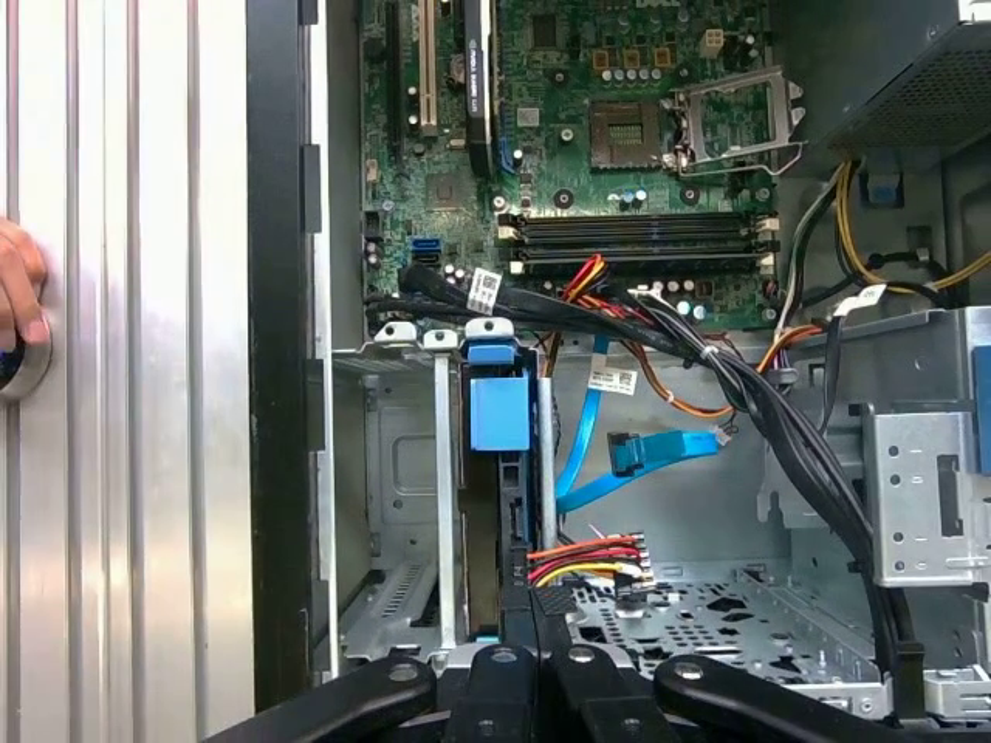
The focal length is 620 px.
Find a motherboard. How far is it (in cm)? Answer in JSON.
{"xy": [545, 135], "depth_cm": 37.0}
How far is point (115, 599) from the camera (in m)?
0.383
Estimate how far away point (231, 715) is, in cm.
38.0
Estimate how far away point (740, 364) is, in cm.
29.9
